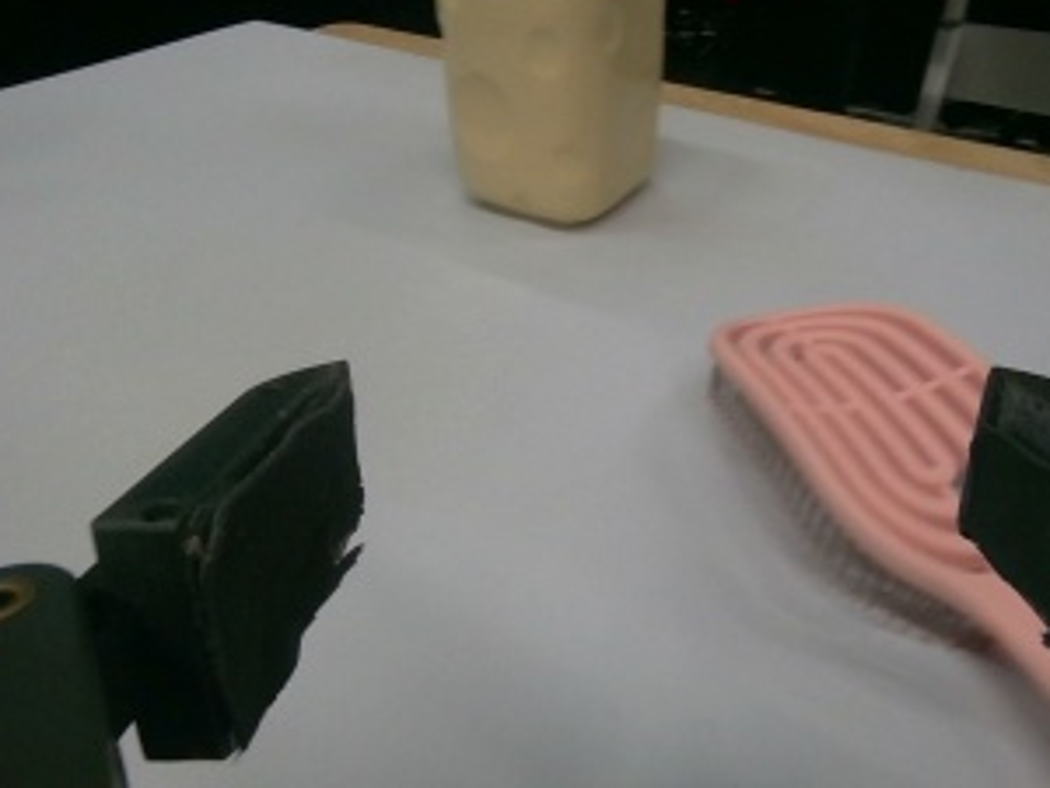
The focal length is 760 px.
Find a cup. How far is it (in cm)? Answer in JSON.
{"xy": [551, 8], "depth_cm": 29.8}
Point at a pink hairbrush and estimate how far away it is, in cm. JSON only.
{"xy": [848, 383], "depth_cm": 22.2}
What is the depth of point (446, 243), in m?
0.355
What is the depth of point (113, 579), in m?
0.062
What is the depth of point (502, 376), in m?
0.277
